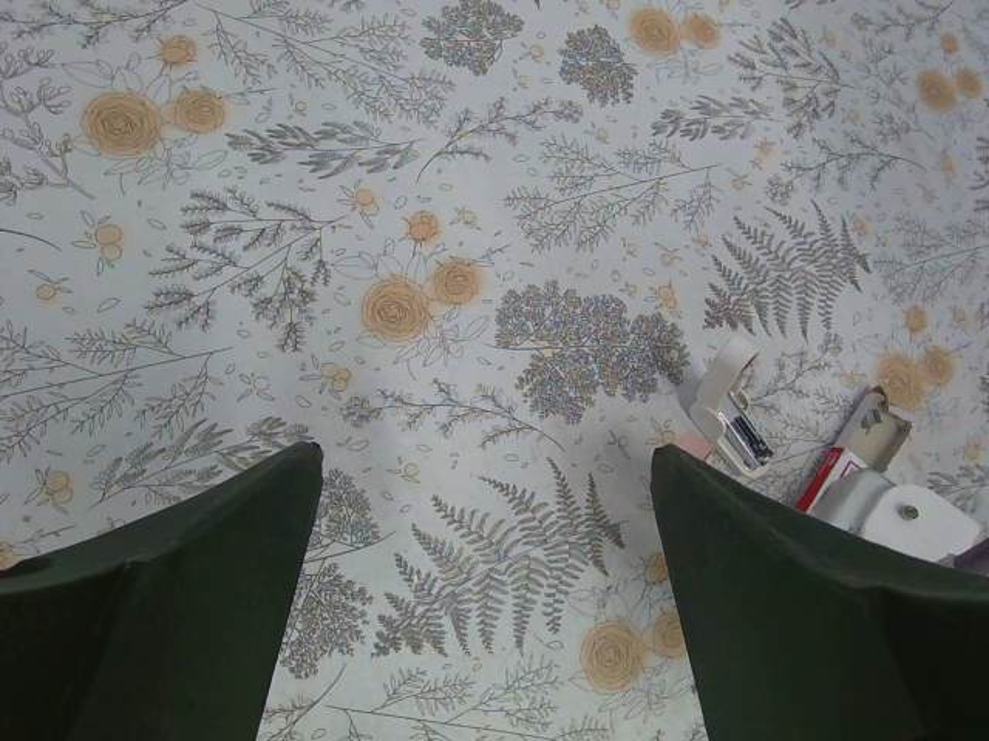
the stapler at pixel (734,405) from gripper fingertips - 11 in
